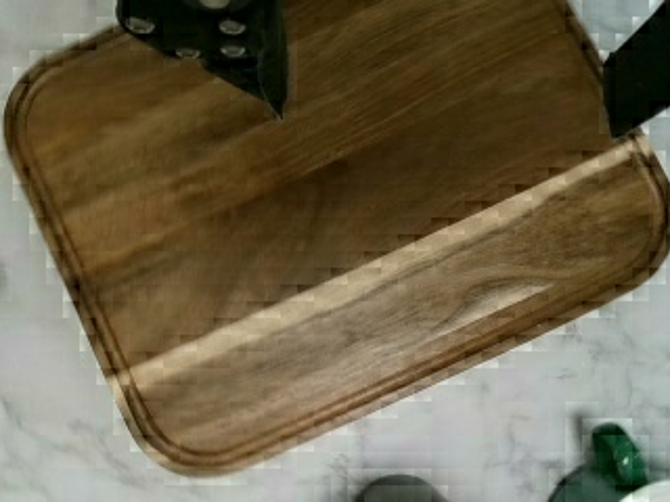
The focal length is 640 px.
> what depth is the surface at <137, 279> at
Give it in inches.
About 17 inches.
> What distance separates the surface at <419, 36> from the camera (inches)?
About 18 inches.
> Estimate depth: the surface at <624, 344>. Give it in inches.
About 18 inches.
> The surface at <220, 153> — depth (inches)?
About 17 inches.
